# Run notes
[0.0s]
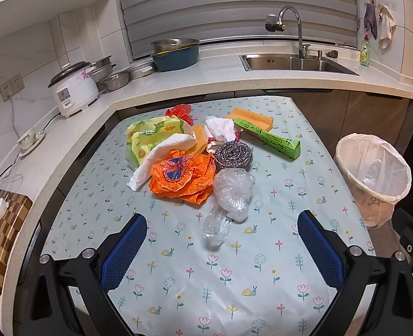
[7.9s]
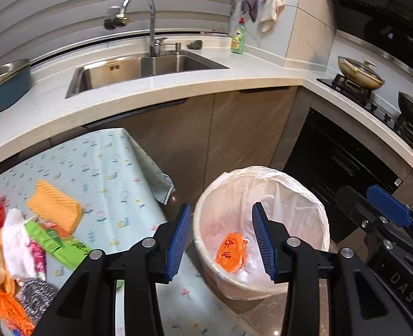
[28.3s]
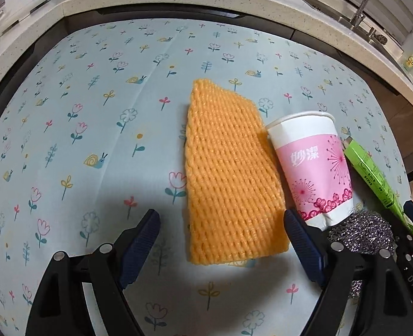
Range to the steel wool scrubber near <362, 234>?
approximately 8.8 cm
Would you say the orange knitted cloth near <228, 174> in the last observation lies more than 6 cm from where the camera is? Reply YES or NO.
YES
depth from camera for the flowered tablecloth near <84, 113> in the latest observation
approximately 15.0 cm
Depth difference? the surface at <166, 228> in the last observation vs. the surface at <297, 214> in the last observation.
approximately 2.0 cm
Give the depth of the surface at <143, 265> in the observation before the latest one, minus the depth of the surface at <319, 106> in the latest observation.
-12.3 cm
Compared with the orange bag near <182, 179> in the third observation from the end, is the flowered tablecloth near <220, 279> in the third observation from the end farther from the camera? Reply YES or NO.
NO
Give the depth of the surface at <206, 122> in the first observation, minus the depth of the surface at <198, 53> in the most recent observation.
22.9 cm
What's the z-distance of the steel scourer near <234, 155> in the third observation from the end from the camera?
approximately 34.3 cm
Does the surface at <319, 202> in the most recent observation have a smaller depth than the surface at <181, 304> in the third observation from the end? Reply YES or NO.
YES
